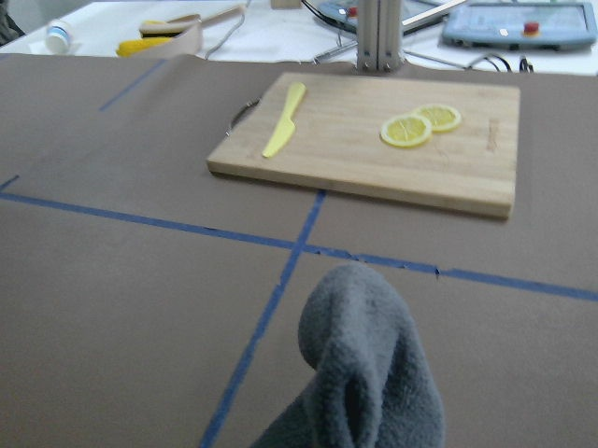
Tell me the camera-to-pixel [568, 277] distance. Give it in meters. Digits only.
0.328

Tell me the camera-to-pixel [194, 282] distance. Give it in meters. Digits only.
0.370

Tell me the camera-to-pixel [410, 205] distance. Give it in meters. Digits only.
0.404

